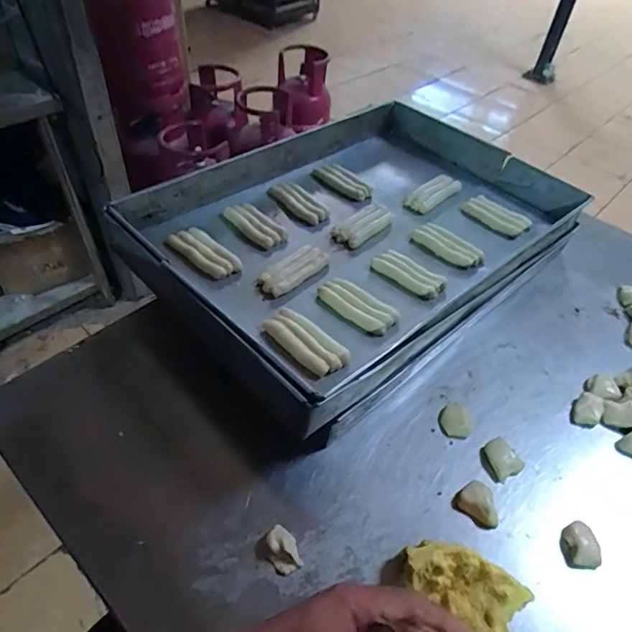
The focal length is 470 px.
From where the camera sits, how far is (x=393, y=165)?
0.91 meters

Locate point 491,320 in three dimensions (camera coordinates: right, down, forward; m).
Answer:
(0.268, 0.007, 0.725)

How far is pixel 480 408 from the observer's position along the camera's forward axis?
0.61 meters

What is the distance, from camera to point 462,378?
0.64m

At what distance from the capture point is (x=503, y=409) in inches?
24.10

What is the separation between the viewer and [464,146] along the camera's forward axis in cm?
86.4

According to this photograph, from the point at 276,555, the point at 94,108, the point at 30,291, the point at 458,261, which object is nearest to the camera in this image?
the point at 276,555

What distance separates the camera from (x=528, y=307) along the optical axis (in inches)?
29.95

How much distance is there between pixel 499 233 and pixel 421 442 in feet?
1.25

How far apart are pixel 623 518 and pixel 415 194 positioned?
0.55m

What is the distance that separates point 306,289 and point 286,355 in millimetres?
127

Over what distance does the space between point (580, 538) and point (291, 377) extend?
1.132ft

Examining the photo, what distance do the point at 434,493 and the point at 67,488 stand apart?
46.6 centimetres

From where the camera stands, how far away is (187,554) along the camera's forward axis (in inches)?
18.02

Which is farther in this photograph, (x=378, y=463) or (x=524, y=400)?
(x=524, y=400)

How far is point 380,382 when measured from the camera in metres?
0.53

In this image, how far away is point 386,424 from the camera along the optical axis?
584 mm

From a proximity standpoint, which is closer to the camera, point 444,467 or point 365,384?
point 365,384

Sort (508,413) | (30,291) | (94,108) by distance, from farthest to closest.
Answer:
(30,291)
(94,108)
(508,413)

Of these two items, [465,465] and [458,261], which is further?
[458,261]

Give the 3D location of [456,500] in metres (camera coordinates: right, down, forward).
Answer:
(0.153, 0.201, 0.517)

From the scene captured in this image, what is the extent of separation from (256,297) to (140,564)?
32.4 cm

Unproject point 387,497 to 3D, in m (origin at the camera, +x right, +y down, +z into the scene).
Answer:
(0.078, 0.197, 0.517)
